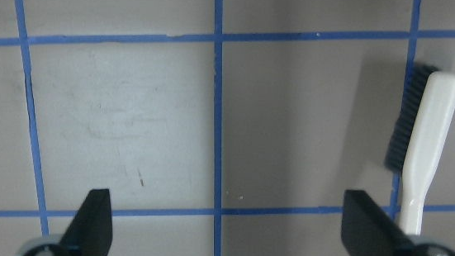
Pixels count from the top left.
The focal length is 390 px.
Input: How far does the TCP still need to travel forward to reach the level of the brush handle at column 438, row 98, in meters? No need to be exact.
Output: about 0.28 m
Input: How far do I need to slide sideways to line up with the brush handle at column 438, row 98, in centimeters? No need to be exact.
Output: right 25 cm
